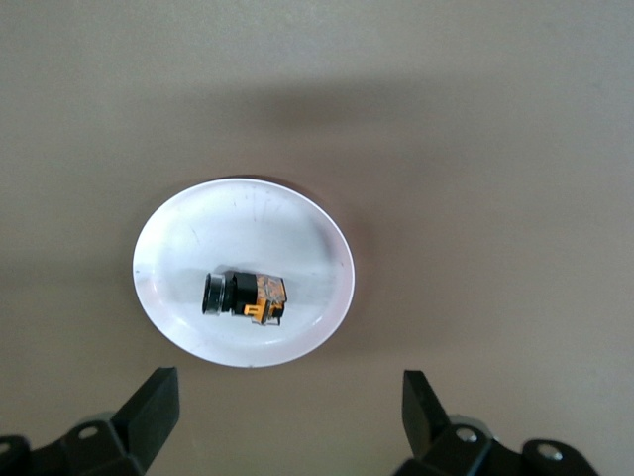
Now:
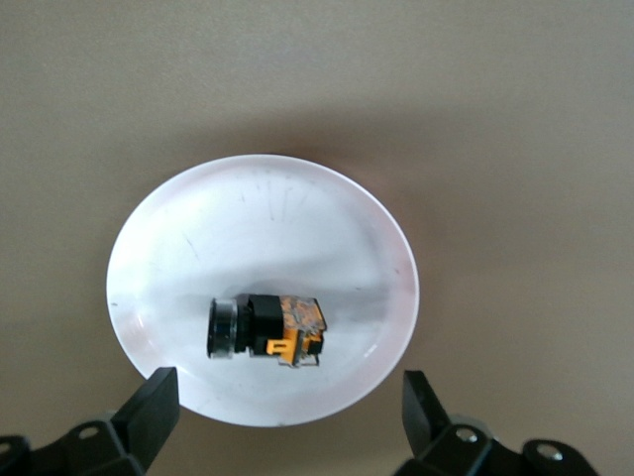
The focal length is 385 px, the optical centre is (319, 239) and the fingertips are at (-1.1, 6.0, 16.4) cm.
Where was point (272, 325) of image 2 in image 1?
[249, 295]
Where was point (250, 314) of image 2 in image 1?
[234, 286]
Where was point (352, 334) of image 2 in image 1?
[306, 306]
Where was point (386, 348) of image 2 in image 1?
[330, 318]
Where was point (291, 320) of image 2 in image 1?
[262, 293]
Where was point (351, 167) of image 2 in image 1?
[313, 189]
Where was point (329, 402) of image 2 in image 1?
[286, 352]
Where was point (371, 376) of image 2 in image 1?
[319, 336]
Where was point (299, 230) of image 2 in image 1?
[273, 229]
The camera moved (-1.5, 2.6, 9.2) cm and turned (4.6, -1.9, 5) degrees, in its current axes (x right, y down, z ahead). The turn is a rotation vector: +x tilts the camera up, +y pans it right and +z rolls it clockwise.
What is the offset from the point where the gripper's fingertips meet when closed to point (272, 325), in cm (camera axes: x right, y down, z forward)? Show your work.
Same point in image 1: (249, 295)
Lens distortion: small
Corrected for the turn = (249, 295) rotated by (-4.6, 1.9, -5) degrees = (268, 332)
Disparity in y = 332 - 325 = 7 px, too small to triangulate
Depth by eye: about 21.8 cm
Right of the camera = (x - centre x) * depth / focal length = (272 - 319) * 21.8 / 385 = -2.7 cm
Down from the camera = (y - centre y) * depth / focal length = (325 - 239) * 21.8 / 385 = 4.9 cm
Offset = (right, down, depth) - fingertips = (-2.7, 4.9, 21.8) - (-1.1, 6.0, 16.4) = (-1.6, -1.1, 5.4) cm
Would the fingertips close on that exact spot? no
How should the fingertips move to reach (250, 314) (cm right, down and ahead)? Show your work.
Same point in image 1: (234, 286)
Lens distortion: small
Corrected for the turn = (234, 286) rotated by (-4.6, 1.9, -5) degrees = (252, 324)
Disparity in y = 324 - 314 = 10 px
Pixels from centre = 324 - 239 = 85 px
Depth = (focal length * move down - pixels from centre * move ahead) / disparity = (385 * 2.6 - 85 * 9.2) / 10 = (1001 - 782) / 10 = 219 / 10 = 21.9 cm
Right of the camera = (x - centre x) * depth / focal length = (250 - 319) * 21.9 / 385 = -3.9 cm
Down from the camera = (y - centre y) * depth / focal length = (314 - 239) * 21.9 / 385 = 4.3 cm
Offset = (right, down, depth) - fingertips = (-3.9, 4.3, 21.9) - (-1.1, 6.0, 16.4) = (-2.8, -1.7, 5.5) cm
Would the fingertips close on that exact spot? no
